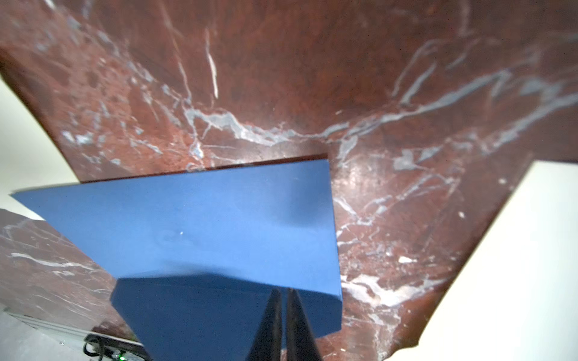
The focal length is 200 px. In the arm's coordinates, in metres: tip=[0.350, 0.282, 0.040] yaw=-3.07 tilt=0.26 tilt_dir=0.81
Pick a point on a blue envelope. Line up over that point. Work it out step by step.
Blue envelope: pixel (199, 239)
Where the gripper would land: (294, 241)
Gap right in the picture ≈ -0.063 m
Gap up in the picture ≈ -0.015 m
Picture right, in the arm's axes = (cos(yaw), sin(yaw)) = (cos(-3.07), sin(-3.07)) = (-0.997, -0.072)
Picture up, in the arm's axes = (-sin(yaw), cos(yaw)) = (0.072, -0.997)
Move = gap right × picture right + gap up × picture up = -0.063 × (-0.997, -0.072) + (-0.015) × (0.072, -0.997) = (0.062, 0.019) m
Target = tip + move = (0.350, 0.282) + (0.062, 0.019) = (0.412, 0.301) m
Length of the move = √(0.062² + 0.019²) = 0.065 m
Already lined up (within 0.02 m)? 0.065 ≥ 0.02, so no
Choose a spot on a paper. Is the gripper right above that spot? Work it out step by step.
Paper: pixel (506, 312)
Where the gripper would land: (294, 241)
Gap right in the picture ≈ 0.122 m
Gap up in the picture ≈ -0.024 m
Picture right, in the arm's axes = (cos(yaw), sin(yaw)) = (cos(-3.07), sin(-3.07)) = (-0.997, -0.072)
Picture up, in the arm's axes = (-sin(yaw), cos(yaw)) = (0.072, -0.997)
Move = gap right × picture right + gap up × picture up = 0.122 × (-0.997, -0.072) + (-0.024) × (0.072, -0.997) = (-0.123, 0.015) m
Target = tip + move = (0.350, 0.282) + (-0.123, 0.015) = (0.227, 0.297) m
Length of the move = √((-0.123)² + 0.015²) = 0.124 m
Lined up (within 0.02 m)? 0.124 ≥ 0.02, so no
